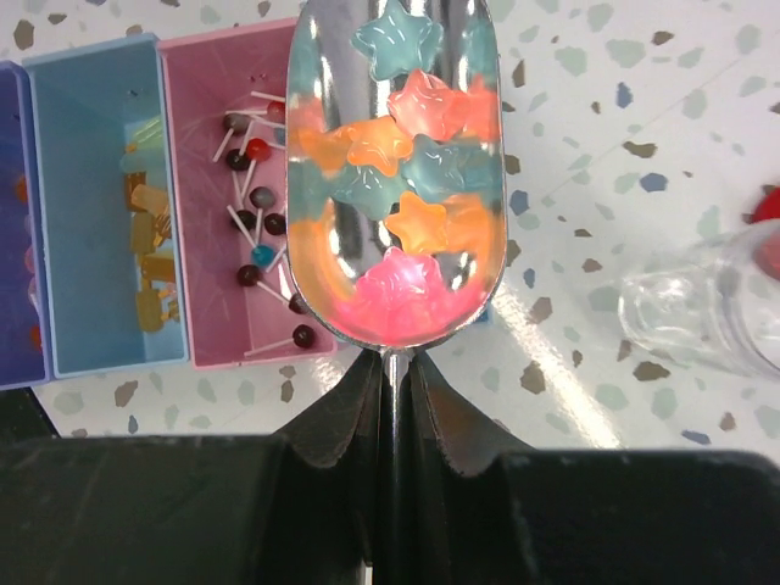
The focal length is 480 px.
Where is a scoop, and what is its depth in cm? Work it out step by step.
Pixel: (318, 42)
Edges: (300, 291), (494, 289)
Size in pixels = sqrt((494 - 300)^2 + (291 - 289)^2) = 194 px
Physical size ≈ 5.1 cm
Depth = focal length * physical size / size in pixels = 480 * 5.1 / 194 = 12.6 cm
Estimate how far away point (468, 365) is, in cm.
29.3
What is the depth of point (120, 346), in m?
0.28
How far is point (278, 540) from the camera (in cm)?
3.9
